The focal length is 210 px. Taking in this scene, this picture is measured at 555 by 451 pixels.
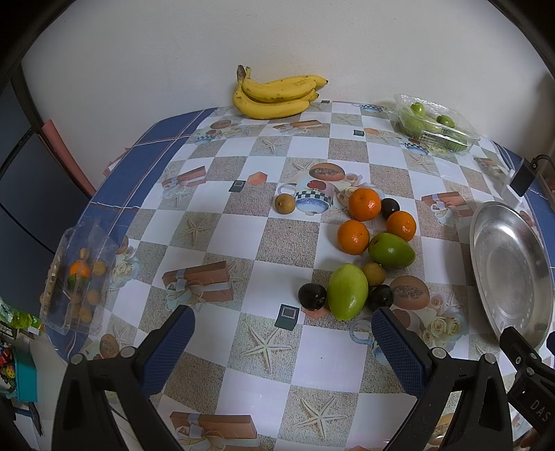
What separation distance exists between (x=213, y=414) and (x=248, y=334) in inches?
3.93

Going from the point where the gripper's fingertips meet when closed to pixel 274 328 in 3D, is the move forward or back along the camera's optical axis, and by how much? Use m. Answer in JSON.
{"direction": "forward", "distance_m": 0.070}

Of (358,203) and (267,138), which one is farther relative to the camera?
(267,138)

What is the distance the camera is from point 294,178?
0.300m

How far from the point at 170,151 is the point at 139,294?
33.1cm

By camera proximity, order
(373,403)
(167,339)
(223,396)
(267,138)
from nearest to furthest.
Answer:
(167,339), (373,403), (223,396), (267,138)

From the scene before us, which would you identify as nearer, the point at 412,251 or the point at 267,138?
the point at 412,251

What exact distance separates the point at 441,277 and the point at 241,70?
21.24 inches

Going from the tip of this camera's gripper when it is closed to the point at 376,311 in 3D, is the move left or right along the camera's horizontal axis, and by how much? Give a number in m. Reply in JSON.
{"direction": "right", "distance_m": 0.049}

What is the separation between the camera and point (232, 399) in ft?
0.547

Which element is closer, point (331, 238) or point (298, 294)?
point (298, 294)

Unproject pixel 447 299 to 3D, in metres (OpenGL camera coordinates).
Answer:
(0.190, -0.063, -0.184)

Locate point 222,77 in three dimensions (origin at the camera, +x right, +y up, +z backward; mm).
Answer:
(-157, 442, -420)

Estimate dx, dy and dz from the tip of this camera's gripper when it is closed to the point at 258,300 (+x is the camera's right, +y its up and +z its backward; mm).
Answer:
(-23, -25, -87)

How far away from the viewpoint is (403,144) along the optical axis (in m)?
0.316

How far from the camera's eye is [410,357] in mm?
64

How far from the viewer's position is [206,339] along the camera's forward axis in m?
0.202

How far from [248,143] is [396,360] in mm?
390

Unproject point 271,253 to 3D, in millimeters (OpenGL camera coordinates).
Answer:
(-12, -10, -245)

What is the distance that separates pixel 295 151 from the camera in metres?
0.332

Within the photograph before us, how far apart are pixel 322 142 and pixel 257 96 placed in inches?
7.44

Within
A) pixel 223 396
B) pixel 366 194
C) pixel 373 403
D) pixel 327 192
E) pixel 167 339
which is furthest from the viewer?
pixel 327 192

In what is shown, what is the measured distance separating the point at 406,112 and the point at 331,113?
165 mm

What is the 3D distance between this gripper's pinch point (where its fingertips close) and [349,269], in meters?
0.087

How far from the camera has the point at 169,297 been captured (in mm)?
231

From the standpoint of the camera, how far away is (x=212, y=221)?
0.922 feet

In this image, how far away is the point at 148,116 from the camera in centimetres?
53.2
